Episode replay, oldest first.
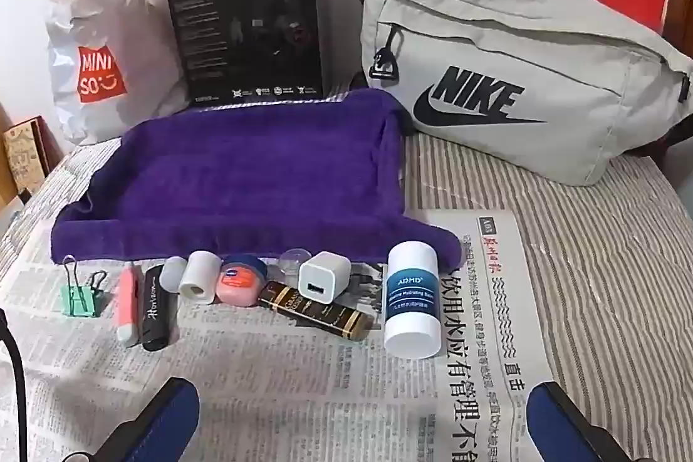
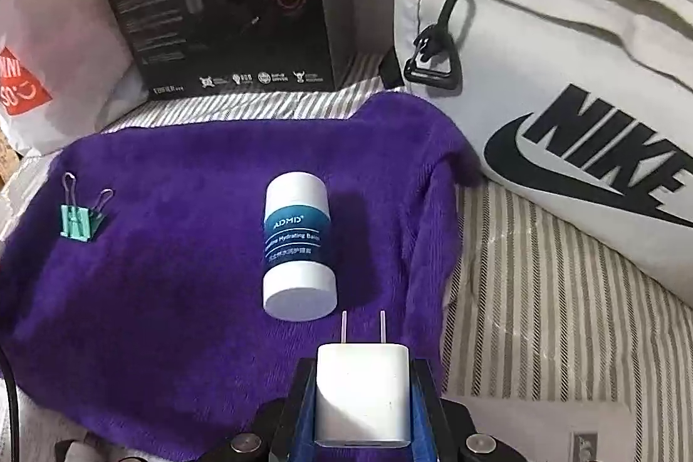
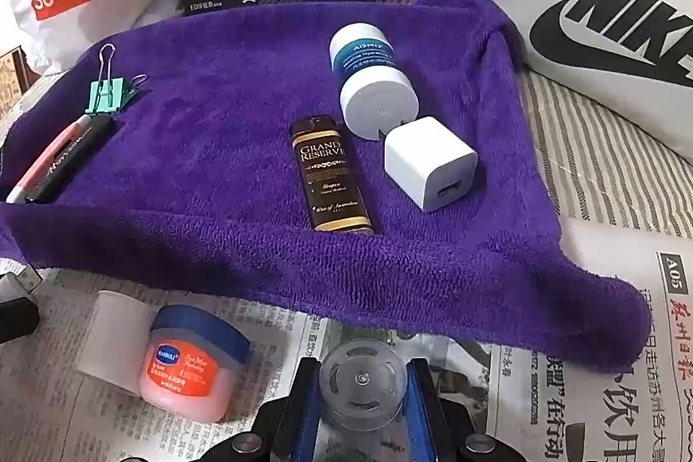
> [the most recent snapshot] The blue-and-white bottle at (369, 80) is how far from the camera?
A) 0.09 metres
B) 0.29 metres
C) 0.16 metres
C) 0.16 metres
